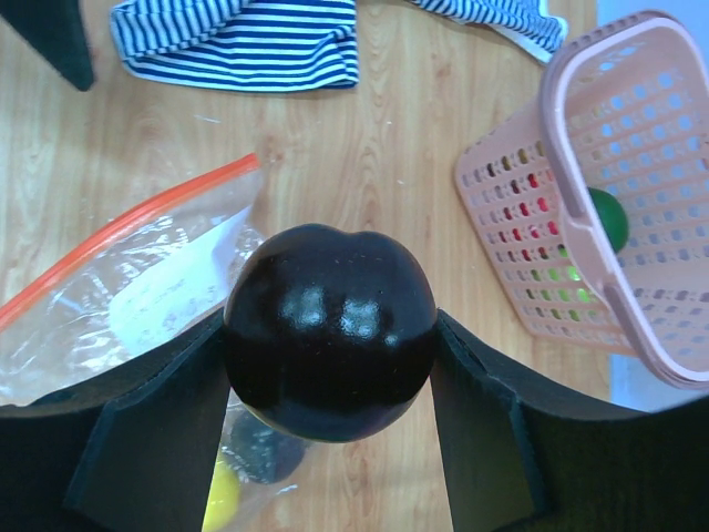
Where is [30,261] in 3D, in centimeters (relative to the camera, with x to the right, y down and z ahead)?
(-25.5, -0.2, 33.9)

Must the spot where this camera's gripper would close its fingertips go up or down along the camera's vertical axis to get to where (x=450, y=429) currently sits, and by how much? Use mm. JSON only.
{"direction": "down", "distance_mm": 24}

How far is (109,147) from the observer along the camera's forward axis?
36.5cm

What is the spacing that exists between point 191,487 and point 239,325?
0.133 ft

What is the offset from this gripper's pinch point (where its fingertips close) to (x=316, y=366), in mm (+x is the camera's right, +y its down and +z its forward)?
(-2, 7, -39)

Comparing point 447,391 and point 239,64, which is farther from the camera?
point 239,64

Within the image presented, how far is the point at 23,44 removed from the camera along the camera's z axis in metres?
0.35

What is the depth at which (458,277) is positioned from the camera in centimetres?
47.2

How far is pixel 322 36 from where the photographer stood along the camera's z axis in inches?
16.50

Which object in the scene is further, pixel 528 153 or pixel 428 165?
pixel 428 165

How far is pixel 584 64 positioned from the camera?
332 millimetres

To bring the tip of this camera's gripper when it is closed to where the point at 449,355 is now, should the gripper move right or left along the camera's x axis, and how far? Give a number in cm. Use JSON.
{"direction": "right", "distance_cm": 3.2}

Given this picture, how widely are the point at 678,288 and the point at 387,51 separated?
0.41m

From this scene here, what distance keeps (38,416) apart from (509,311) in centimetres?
49.0

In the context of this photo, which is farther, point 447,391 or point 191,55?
point 191,55

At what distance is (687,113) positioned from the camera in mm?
399

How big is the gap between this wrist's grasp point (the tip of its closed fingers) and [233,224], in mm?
203

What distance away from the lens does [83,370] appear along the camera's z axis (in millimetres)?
308

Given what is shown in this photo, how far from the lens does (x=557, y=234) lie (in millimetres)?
365

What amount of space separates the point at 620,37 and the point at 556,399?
0.38m

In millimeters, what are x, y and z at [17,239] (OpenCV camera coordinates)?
(-264, -18, 337)

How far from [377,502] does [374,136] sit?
36.9cm

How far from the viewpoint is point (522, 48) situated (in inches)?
20.72

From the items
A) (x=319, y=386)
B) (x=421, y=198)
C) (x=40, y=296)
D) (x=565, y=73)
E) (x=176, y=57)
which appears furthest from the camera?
(x=421, y=198)

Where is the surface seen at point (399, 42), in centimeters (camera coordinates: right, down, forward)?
(5.3, -24.3, 47.2)

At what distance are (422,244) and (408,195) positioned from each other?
54mm

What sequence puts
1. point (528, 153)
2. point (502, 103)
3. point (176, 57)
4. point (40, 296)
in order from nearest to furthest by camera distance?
point (40, 296) → point (528, 153) → point (176, 57) → point (502, 103)
